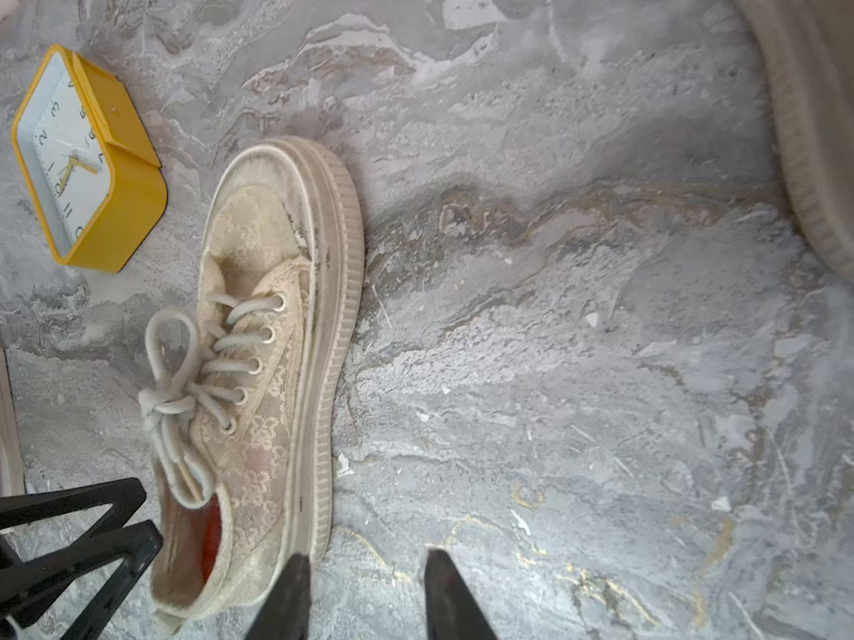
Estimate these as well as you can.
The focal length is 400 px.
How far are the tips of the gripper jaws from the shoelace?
164mm
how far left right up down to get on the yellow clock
227mm left, then 76mm up
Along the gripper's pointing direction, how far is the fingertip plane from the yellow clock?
281mm
